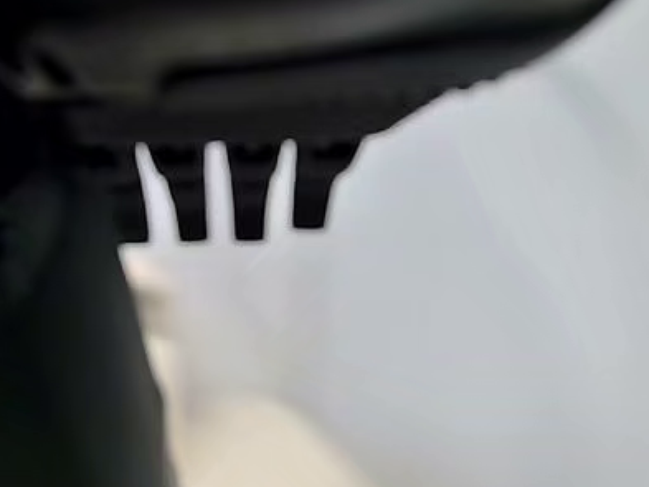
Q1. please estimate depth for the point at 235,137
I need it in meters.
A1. 0.077

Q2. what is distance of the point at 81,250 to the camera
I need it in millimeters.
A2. 73

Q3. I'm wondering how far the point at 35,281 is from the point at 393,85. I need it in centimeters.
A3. 5.6

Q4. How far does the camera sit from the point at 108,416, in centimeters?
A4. 8.2

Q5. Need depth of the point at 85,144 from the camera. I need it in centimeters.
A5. 7.3

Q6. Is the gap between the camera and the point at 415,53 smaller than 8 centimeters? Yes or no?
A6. yes

